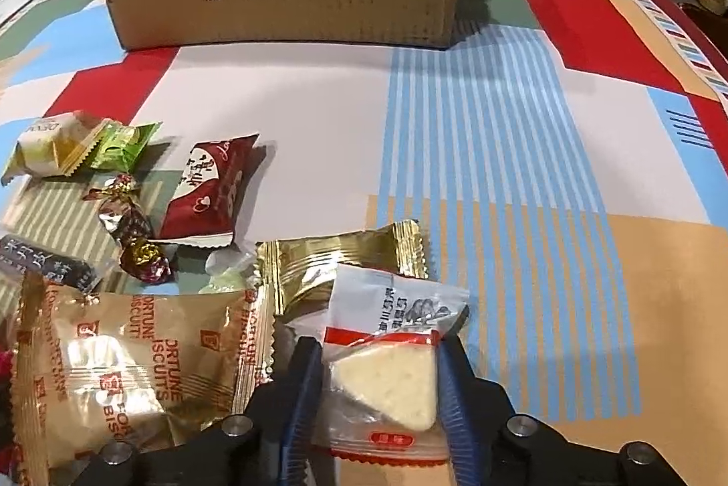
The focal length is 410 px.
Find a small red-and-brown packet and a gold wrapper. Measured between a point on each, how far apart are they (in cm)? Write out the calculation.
Small red-and-brown packet: at (198, 218), depth ≈ 13.9 cm
Gold wrapper: at (295, 270), depth ≈ 14.0 cm
Offset across the image ≈ 4.0 cm
Depth offset = 14.0 - 13.9 = 0.1 cm
Distance = sqrt(offset across the image^2 + depth offset^2) = sqrt(4.0^2 + 0.1^2) = 4.0 cm
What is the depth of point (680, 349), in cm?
12.4
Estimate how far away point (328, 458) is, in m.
0.11
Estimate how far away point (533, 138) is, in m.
0.18
